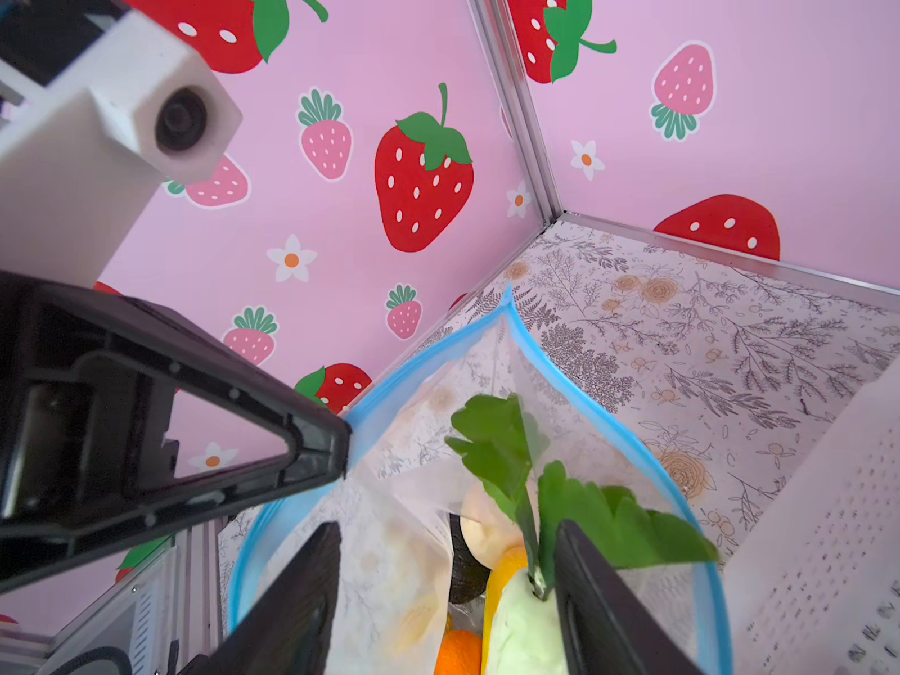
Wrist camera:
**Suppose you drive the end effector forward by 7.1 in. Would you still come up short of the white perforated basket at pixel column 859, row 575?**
no

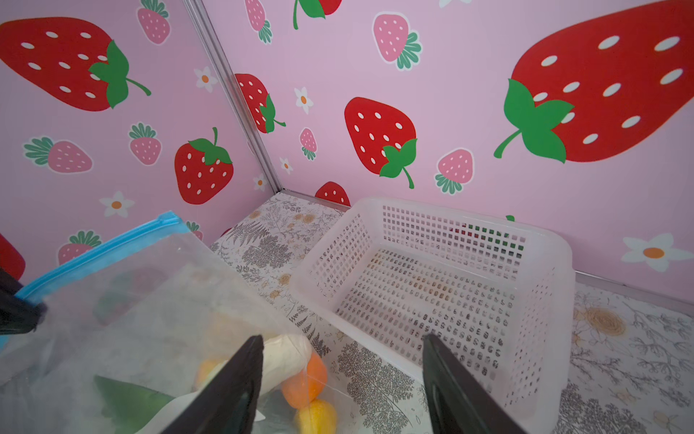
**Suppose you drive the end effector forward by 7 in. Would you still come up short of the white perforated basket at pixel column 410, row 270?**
yes

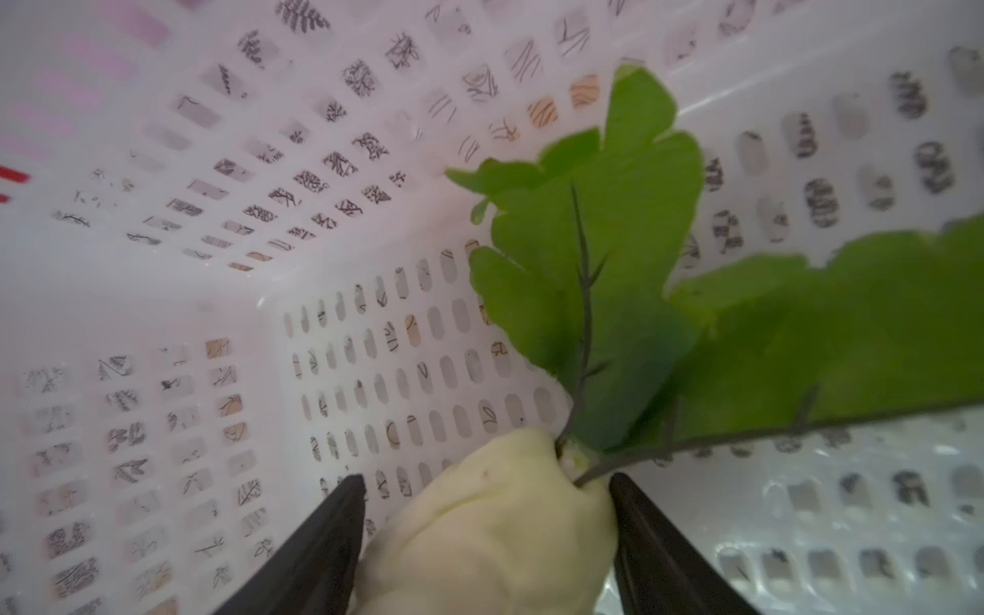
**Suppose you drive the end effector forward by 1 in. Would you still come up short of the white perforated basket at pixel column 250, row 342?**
yes

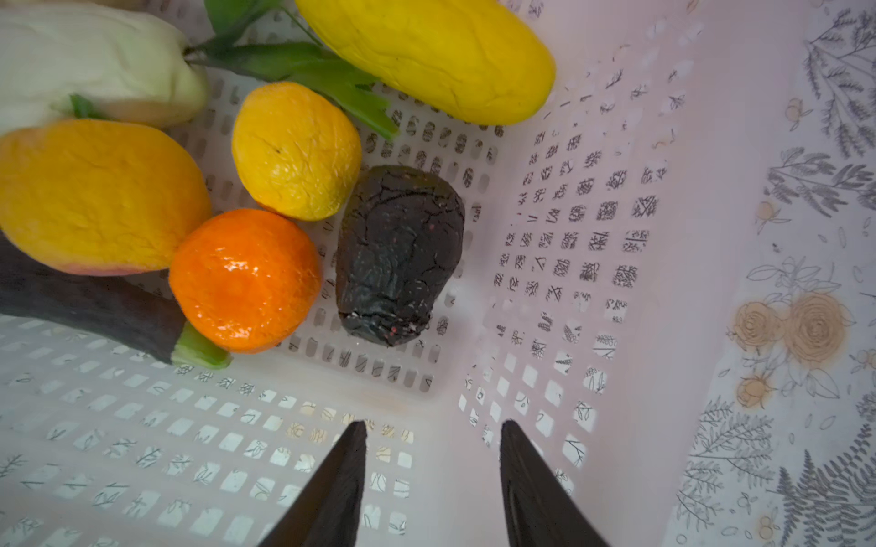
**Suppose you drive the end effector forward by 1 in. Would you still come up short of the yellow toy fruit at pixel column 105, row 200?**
yes

